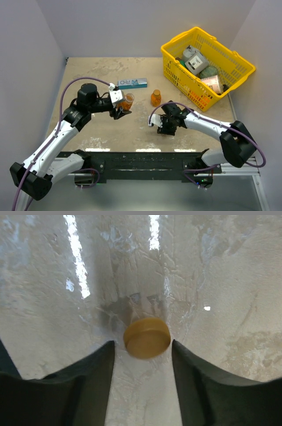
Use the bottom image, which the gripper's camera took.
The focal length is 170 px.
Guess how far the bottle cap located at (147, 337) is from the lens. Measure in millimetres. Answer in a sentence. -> The depth of the bottle cap located at (147, 337) is 139 millimetres.
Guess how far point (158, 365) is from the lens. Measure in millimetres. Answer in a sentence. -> The depth of point (158, 365) is 188 millimetres.
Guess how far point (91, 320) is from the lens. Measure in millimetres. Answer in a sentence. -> The depth of point (91, 320) is 154 millimetres.
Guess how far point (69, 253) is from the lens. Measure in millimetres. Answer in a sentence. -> The depth of point (69, 253) is 126 millimetres.
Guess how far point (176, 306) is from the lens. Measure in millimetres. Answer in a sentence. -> The depth of point (176, 306) is 157 millimetres.
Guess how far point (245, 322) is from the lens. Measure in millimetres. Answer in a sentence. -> The depth of point (245, 322) is 174 millimetres.
